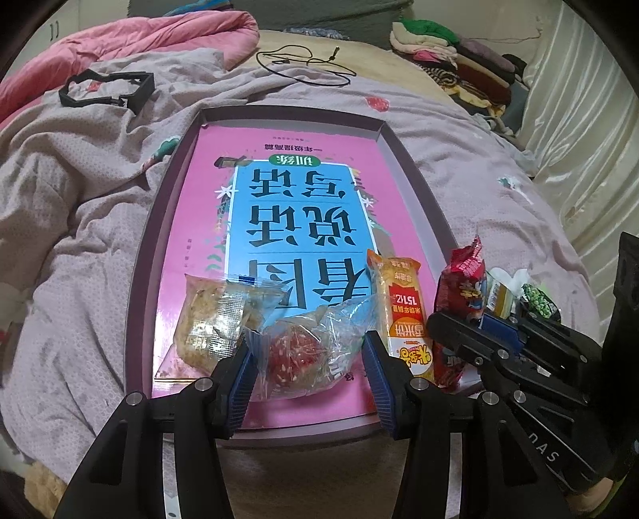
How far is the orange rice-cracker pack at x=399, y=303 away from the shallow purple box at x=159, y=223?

Around 174 millimeters

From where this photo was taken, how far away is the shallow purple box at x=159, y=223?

Around 152 millimeters

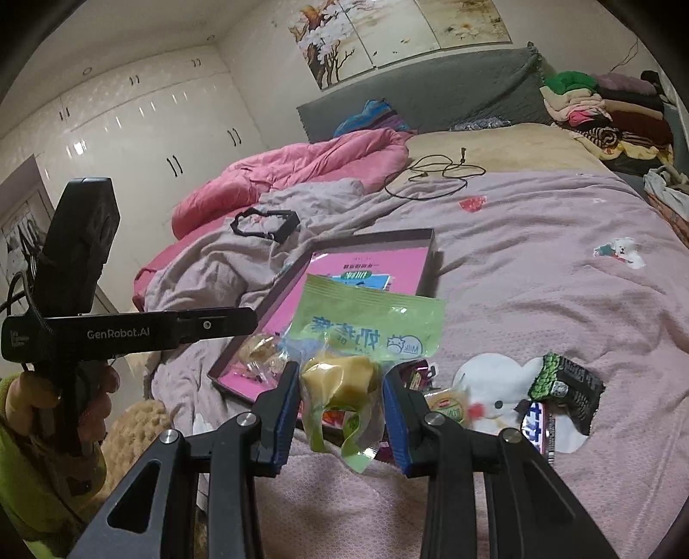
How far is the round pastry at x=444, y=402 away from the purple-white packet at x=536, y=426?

Around 77 millimeters

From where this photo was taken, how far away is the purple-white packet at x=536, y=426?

Around 134 millimeters

